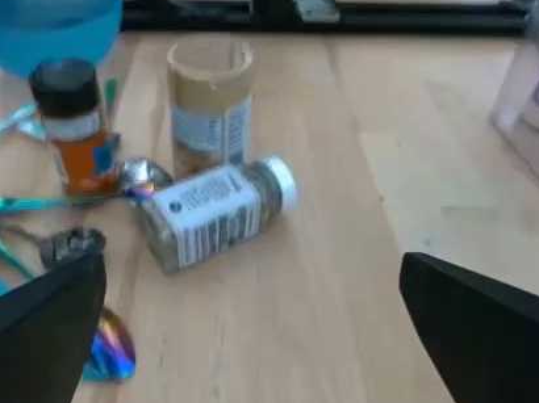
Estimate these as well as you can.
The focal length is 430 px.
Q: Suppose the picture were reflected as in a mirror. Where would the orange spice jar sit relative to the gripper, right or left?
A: Right.
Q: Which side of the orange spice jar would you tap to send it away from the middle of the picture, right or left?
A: Right.
